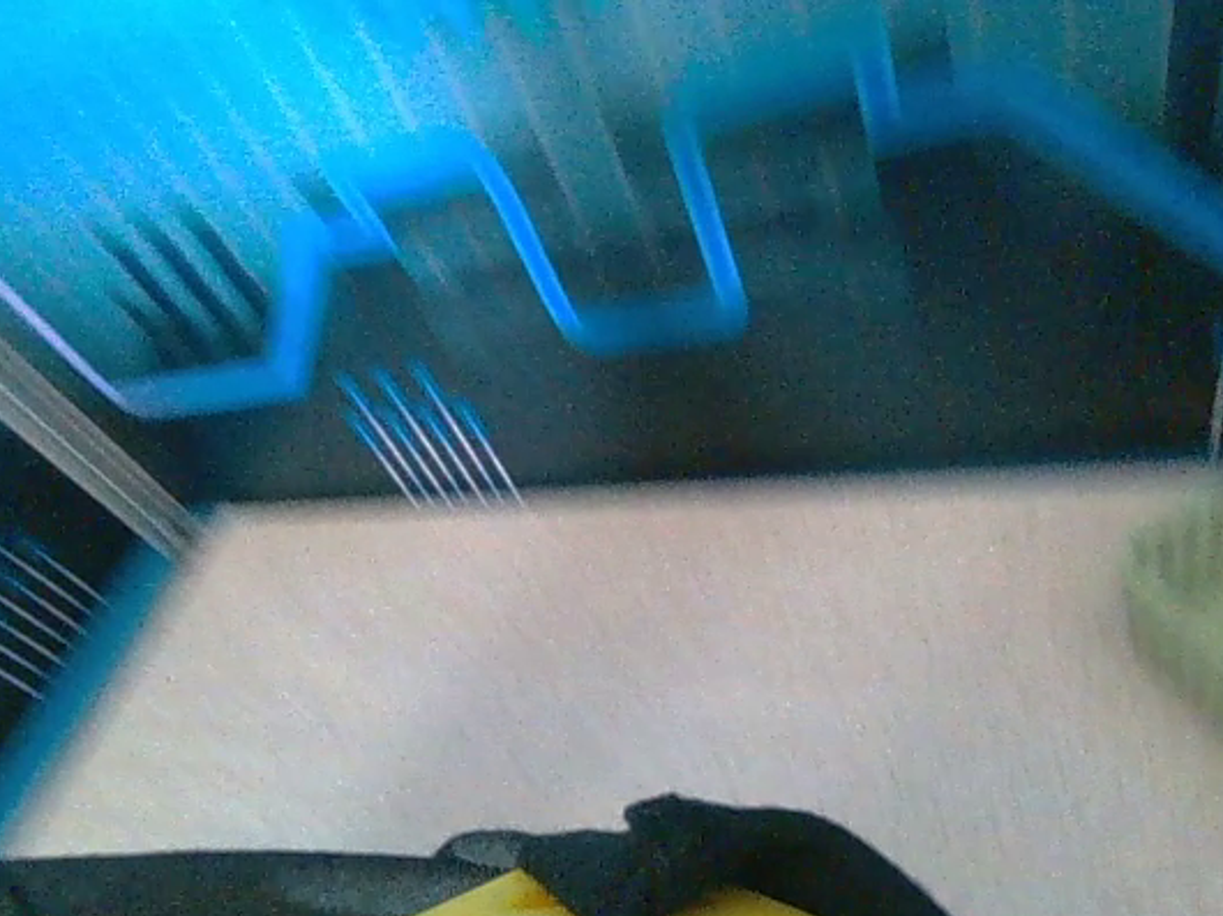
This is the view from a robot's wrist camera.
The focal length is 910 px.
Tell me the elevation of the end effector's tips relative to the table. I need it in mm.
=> approximately 402 millimeters
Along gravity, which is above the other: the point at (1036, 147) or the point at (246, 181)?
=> the point at (246, 181)
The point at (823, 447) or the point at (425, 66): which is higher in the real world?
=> the point at (425, 66)
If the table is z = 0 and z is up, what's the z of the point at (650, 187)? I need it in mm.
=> approximately 239 millimeters
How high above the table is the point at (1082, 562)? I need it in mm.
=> approximately 0 millimeters
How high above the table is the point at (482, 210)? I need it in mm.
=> approximately 248 millimeters
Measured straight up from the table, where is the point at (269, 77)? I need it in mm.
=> approximately 354 millimeters
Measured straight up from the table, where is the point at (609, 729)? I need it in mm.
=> approximately 0 millimeters
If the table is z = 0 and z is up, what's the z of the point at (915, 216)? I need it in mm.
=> approximately 194 millimeters
